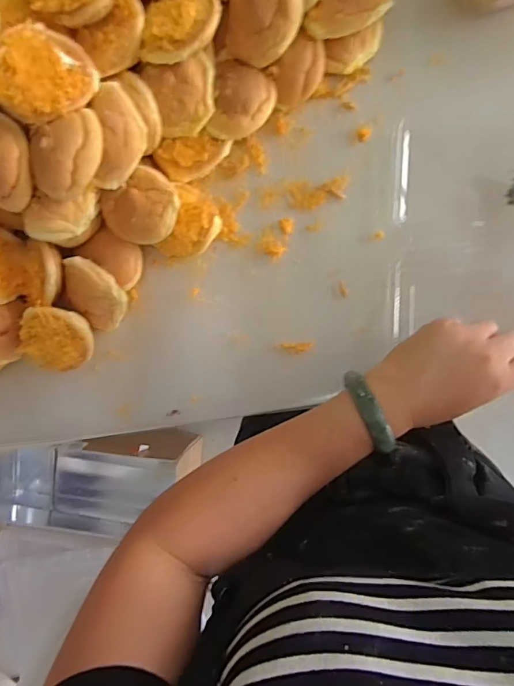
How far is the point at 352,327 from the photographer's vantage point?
45.9 cm

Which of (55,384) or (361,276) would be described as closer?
(361,276)

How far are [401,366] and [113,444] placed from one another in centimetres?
110.3

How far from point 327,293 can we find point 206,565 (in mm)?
271

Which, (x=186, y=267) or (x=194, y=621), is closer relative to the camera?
(x=194, y=621)

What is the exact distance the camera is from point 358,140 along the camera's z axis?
44.8 centimetres

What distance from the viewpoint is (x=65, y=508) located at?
5.206ft

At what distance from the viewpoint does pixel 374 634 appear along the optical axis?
20.3 cm

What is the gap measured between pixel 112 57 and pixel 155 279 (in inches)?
7.93

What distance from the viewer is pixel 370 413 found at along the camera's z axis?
1.134 feet

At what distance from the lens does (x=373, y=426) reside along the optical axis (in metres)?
0.34

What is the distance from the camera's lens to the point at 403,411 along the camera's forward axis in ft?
1.18

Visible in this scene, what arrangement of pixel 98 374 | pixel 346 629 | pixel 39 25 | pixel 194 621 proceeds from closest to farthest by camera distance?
pixel 346 629, pixel 194 621, pixel 39 25, pixel 98 374

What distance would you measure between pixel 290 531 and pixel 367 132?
369 mm

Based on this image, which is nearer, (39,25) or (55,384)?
(39,25)

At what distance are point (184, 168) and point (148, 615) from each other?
0.38 meters

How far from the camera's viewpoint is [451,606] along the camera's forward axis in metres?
0.21

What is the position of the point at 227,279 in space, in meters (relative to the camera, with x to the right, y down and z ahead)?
(-0.030, -0.066, 0.479)

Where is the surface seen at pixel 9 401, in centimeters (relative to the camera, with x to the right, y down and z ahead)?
(-29.1, 6.9, 54.0)

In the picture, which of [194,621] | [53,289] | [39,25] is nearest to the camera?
[194,621]

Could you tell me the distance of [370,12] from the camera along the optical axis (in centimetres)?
39.1

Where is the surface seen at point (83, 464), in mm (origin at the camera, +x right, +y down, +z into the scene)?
(-621, 435, 1648)

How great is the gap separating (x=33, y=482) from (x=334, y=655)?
5.638 ft
